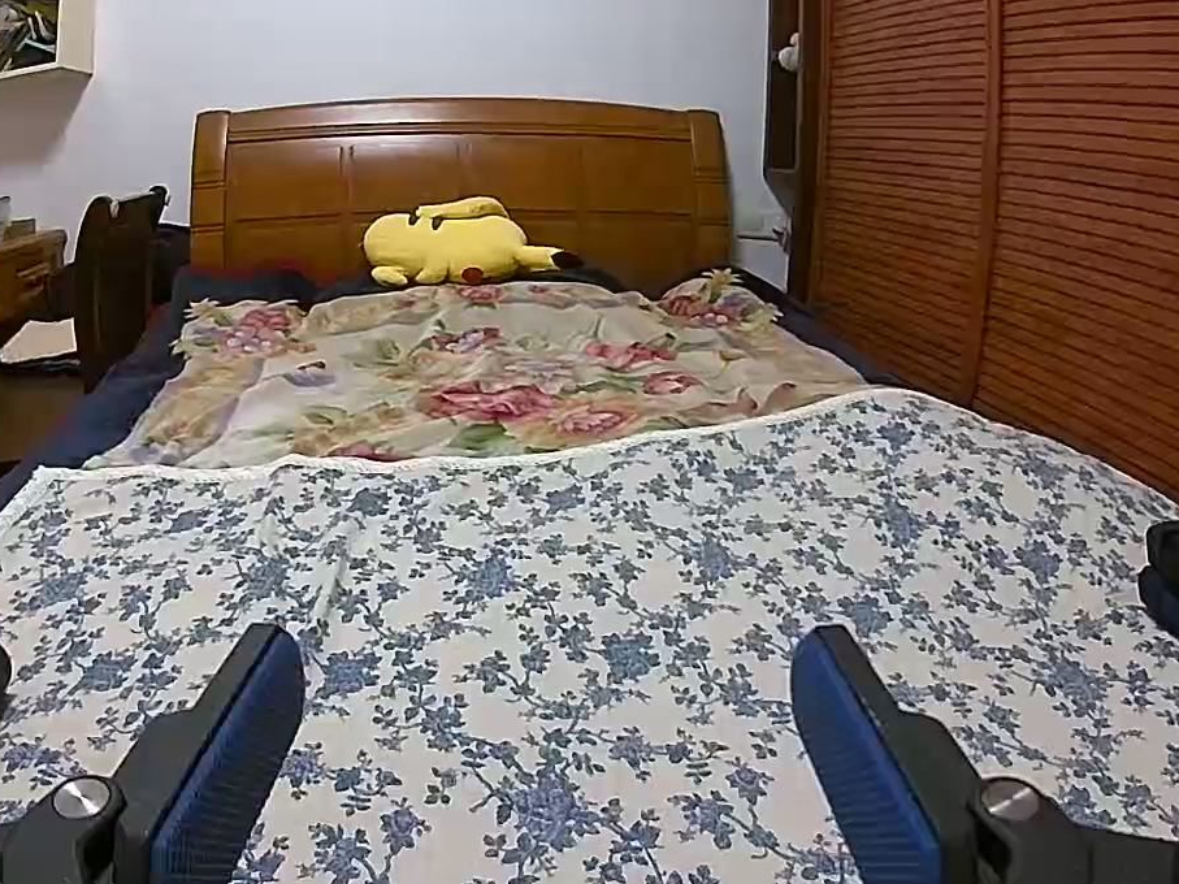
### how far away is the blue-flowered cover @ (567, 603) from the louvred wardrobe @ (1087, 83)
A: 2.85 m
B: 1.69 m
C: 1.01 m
C

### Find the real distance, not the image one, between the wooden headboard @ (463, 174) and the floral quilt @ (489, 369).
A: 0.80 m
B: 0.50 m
A

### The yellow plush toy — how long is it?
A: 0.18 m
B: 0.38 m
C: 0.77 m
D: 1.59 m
B

